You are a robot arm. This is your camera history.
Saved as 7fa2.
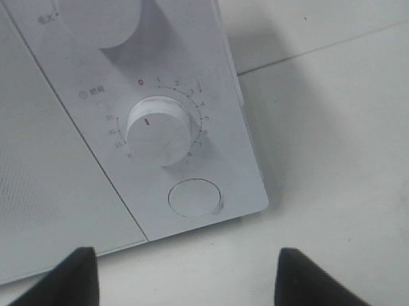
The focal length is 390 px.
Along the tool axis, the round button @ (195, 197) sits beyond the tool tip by 14.3 cm.
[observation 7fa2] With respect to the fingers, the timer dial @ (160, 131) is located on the left.
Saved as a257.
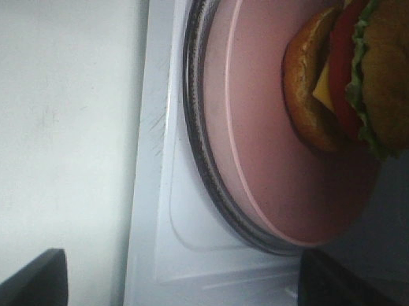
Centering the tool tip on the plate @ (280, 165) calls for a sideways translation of 7.1 cm right.
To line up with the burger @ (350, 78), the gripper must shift right.
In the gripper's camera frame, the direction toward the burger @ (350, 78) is up.
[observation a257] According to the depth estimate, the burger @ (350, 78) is 24.1 cm from the camera.
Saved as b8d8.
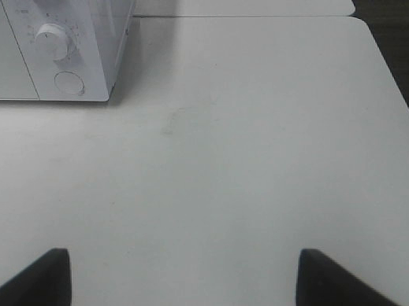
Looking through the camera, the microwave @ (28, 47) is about 46.5 cm away.
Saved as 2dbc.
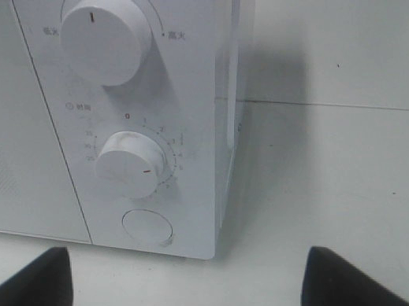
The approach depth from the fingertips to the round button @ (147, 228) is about 14.1 cm.
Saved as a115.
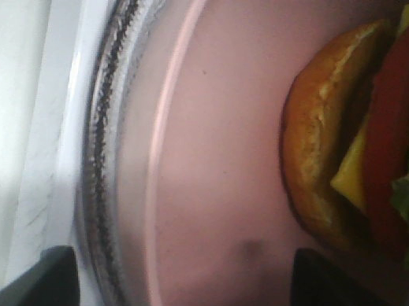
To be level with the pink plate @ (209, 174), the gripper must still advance 3.9 cm.
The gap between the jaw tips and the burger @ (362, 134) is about 7.8 cm.
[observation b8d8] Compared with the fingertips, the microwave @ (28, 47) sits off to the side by 17.5 cm left.
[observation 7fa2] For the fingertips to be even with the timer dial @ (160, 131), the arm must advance 10.7 cm.
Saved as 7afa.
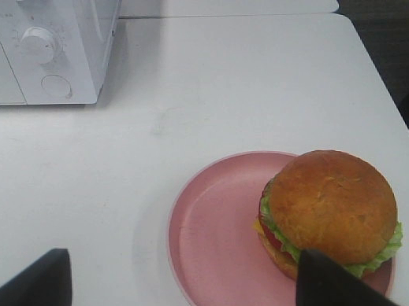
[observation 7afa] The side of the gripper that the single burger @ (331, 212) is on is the right.
